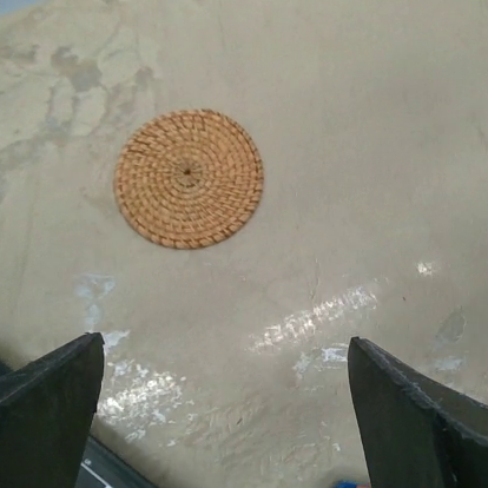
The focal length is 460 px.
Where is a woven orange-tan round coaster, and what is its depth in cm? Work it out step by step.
Pixel: (189, 176)
Endpoints: (114, 179), (262, 179)
Apparent size = 262 - 114 = 148 px
Real size ≈ 10.6 cm
Depth = focal length × real size / apparent size = 460 × 10.6 / 148 = 32.9 cm
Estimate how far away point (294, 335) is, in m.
0.306
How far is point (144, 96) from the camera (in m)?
0.350
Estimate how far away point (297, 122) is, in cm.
34.1
